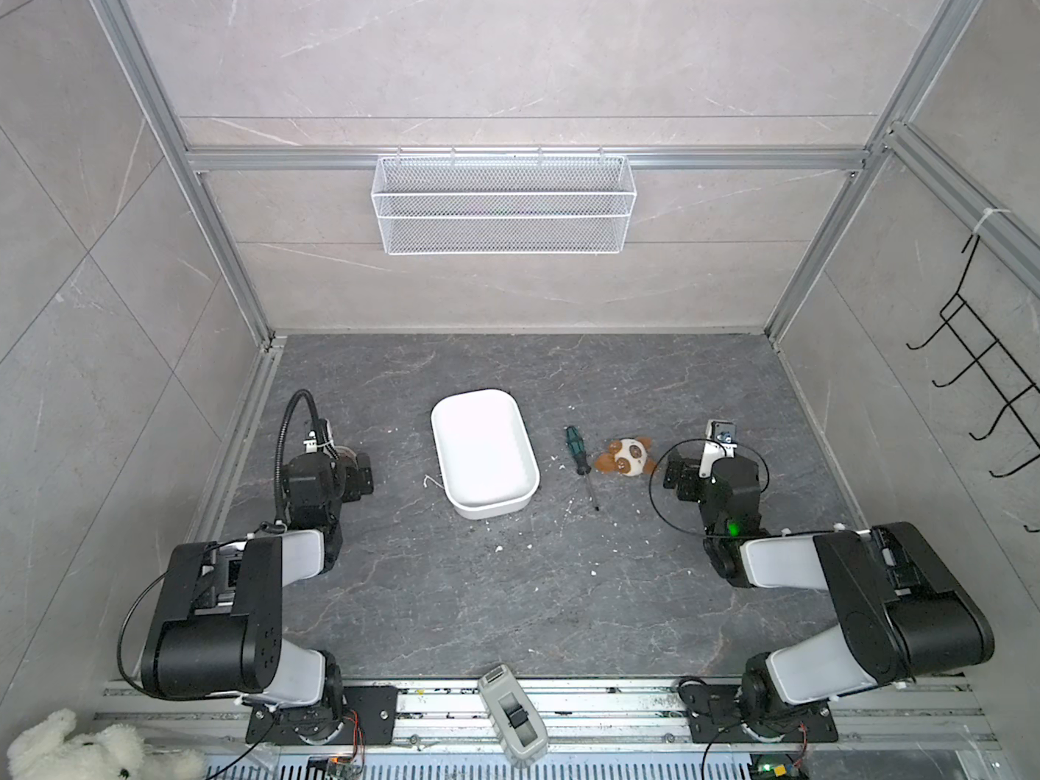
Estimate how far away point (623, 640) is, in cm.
81.8
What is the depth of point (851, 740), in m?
0.736
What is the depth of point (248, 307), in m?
1.173
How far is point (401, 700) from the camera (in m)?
0.770
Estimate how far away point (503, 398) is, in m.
1.031
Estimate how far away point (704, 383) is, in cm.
114.6
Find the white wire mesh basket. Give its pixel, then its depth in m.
(418, 210), 0.900 m
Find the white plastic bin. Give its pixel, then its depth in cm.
(489, 463), 101.3 cm
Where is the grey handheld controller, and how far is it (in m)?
(511, 709), 0.721 m
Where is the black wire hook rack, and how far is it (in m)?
(962, 315), 0.778 m
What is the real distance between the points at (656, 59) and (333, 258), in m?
0.690
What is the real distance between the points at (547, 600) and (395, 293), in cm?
69.9
